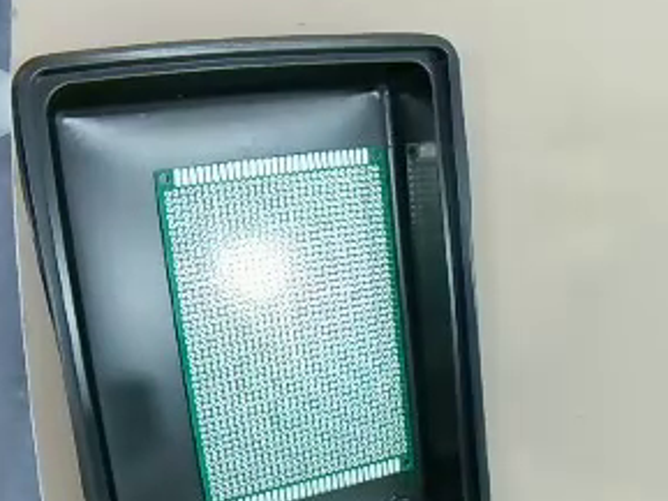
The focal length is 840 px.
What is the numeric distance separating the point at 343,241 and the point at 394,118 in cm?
4.7

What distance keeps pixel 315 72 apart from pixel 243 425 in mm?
120

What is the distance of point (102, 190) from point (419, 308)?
0.12 m

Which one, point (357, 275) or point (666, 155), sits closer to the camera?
point (357, 275)

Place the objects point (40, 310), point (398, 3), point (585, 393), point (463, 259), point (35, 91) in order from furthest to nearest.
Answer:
1. point (585, 393)
2. point (398, 3)
3. point (463, 259)
4. point (40, 310)
5. point (35, 91)

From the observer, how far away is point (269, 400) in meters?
0.28

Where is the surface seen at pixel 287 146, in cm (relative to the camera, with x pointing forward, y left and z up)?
(28.0, 1.6, 3.5)

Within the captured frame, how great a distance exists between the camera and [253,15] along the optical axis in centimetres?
27.4

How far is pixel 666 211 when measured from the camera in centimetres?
35.1

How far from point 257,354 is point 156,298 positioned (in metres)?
0.04

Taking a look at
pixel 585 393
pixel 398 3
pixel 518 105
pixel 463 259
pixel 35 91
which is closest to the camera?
pixel 35 91

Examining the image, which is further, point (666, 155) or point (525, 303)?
point (666, 155)

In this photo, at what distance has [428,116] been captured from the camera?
10.77 inches

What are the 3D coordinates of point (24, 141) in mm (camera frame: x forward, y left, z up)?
(218, 84, 32)

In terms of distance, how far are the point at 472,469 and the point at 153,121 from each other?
0.16 metres

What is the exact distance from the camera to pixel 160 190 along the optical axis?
0.865ft

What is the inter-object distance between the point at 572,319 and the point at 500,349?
0.04 m

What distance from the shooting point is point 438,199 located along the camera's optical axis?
0.906ft

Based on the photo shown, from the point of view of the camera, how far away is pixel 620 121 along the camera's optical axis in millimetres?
338

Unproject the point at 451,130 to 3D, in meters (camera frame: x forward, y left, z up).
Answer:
(0.271, -0.038, 0.040)

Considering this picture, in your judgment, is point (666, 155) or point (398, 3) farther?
point (666, 155)

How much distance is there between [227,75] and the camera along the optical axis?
249 mm

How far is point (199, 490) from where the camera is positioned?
27.3 centimetres
